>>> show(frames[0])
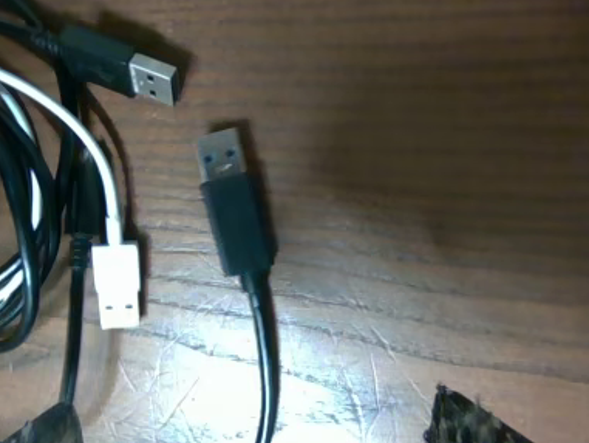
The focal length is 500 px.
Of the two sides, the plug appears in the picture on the left.
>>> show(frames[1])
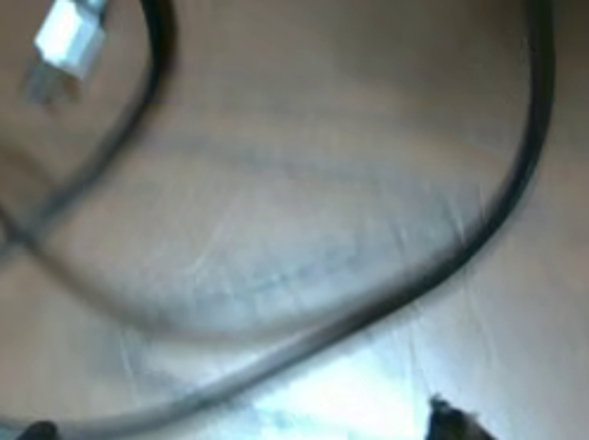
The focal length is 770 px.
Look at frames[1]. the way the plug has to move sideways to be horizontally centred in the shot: right.
